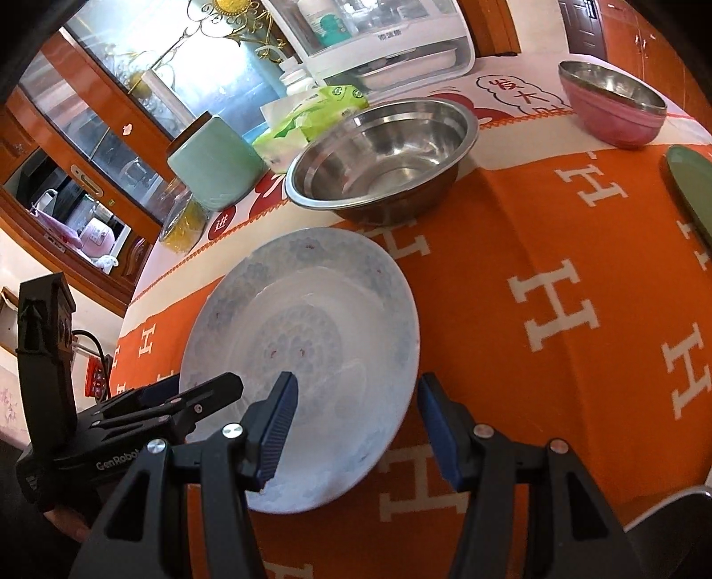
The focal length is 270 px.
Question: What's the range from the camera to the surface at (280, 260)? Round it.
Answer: 8 in

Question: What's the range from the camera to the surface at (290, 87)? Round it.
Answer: 13 in

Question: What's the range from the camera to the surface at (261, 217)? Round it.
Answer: 11 in

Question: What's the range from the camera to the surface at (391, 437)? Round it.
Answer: 4 in

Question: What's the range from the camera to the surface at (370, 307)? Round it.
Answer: 6 in

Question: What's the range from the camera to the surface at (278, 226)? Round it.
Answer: 10 in

